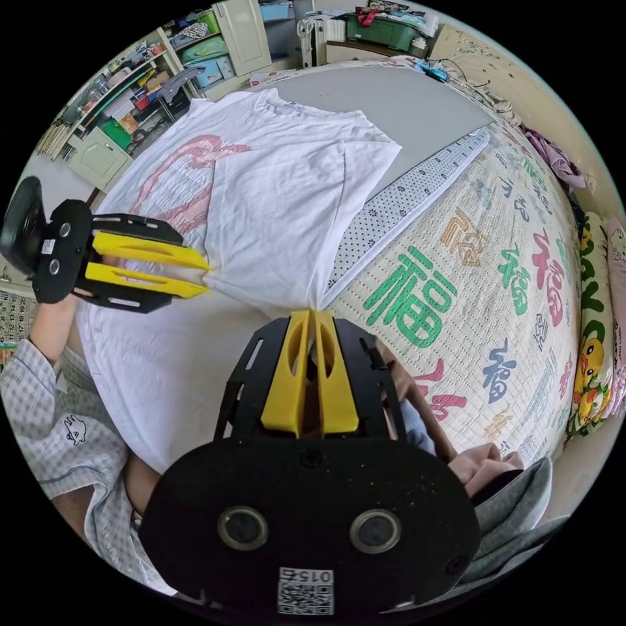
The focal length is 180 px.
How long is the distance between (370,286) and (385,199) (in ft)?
0.36

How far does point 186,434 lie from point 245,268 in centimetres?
21.7

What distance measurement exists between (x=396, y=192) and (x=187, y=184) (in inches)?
11.35

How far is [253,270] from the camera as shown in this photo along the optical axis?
0.18 metres

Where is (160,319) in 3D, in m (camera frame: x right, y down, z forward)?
(-0.183, 0.001, 0.181)

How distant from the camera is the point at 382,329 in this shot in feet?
0.59

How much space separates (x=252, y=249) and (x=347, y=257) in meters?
0.10

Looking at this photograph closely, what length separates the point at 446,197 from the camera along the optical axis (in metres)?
0.18

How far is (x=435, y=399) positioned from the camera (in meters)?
0.17

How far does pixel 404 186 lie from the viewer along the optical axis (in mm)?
179

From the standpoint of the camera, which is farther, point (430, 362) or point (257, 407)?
point (430, 362)

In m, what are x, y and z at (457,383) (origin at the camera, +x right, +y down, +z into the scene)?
(0.174, 0.077, 0.169)

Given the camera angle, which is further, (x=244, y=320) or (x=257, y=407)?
(x=244, y=320)

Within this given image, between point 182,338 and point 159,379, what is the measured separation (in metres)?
0.07

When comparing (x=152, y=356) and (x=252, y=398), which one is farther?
(x=152, y=356)

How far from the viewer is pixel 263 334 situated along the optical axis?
0.10 m

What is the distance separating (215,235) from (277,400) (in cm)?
19.7

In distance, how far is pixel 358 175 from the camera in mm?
178

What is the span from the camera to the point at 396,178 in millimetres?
180

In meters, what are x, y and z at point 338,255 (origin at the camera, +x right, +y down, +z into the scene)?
(0.028, -0.063, 0.178)

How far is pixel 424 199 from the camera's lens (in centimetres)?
17.8
